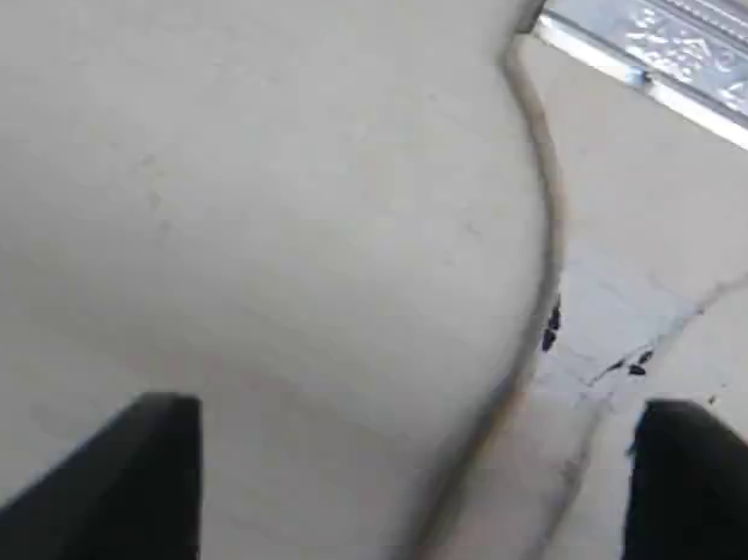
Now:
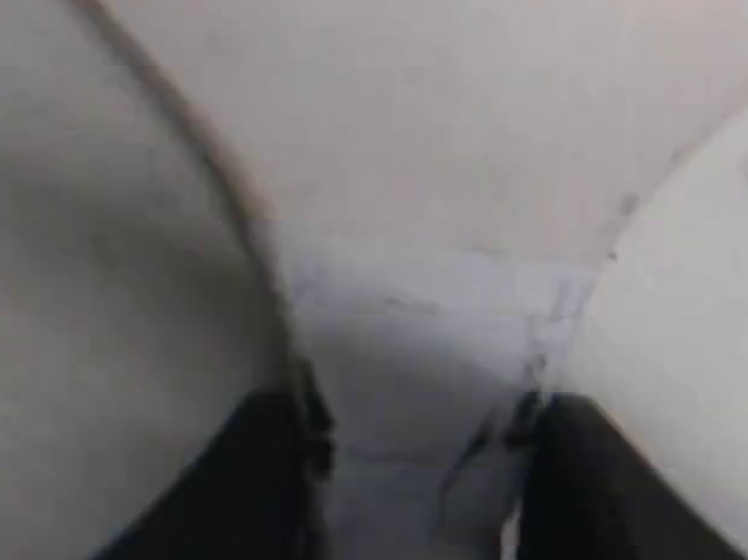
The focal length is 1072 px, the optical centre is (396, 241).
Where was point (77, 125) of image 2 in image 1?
[451, 199]
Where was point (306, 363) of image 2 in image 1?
[559, 296]
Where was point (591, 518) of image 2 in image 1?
on the gripper
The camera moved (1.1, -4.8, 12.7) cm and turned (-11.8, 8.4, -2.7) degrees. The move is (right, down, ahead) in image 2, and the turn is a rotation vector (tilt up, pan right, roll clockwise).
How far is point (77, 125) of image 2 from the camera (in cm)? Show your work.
Same point in image 1: (451, 199)
Lens distortion: small
Corrected for the turn = (451, 199) rotated by (11.8, -8.4, 2.7) degrees = (300, -29)
Shift in x = 300 - 77 = 223 px
Pixels from centre = 300 - 396 = -96 px
Depth = (focal length * move right - pixels from centre * move ahead) / shift = (1072 * 1.1 - (-96) * 12.7) / 223 = (1179.2 - (-1219.2)) / 223 = 2398.4 / 223 = 10.8 cm
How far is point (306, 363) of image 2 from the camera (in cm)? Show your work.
Same point in image 1: (559, 296)
Lens distortion: small
Corrected for the turn = (559, 296) rotated by (11.8, -8.4, 2.7) degrees = (403, 78)
Shift in y = 78 - 363 = -285 px
Pixels from centre = 78 - 241 = -163 px
Depth = (focal length * move down - pixels from centre * move ahead) / shift = (1072 * (-4.8) - (-163) * 12.7) / (-285) = (-5145.6 - (-2070.1)) / (-285) = -3075.5 / (-285) = 10.8 cm
